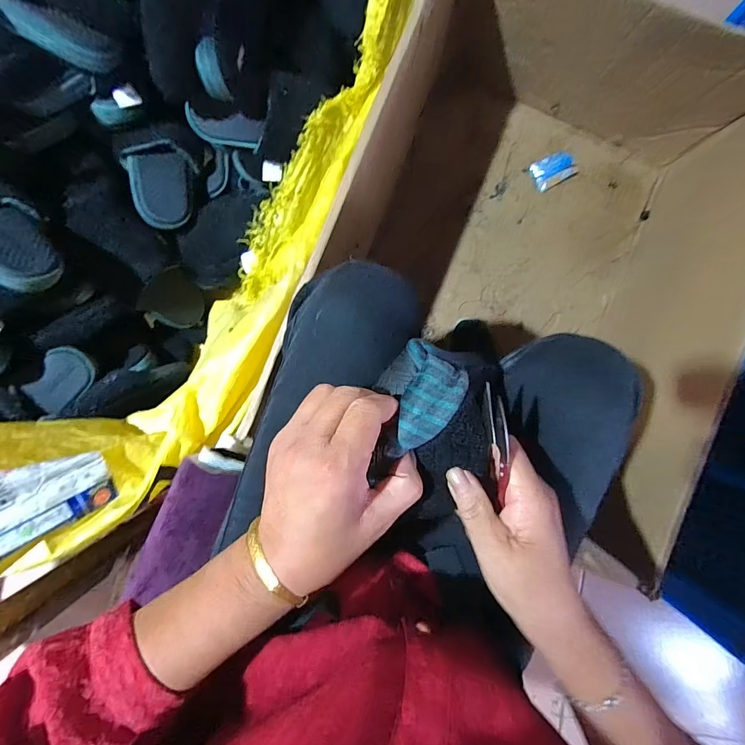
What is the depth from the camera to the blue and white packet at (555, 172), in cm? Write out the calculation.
Opposite edges: (531, 180), (574, 159)
Physical size parallel to the image plane ≈ 8.7 cm
Size in the image = √((574 - 531)² + (180 - 159)²) = 48 px
Focal length ≈ 390 px
Distance from the camera = focal length · physical size / size in the image = 390 · 8.7 / 48 = 70.7 cm
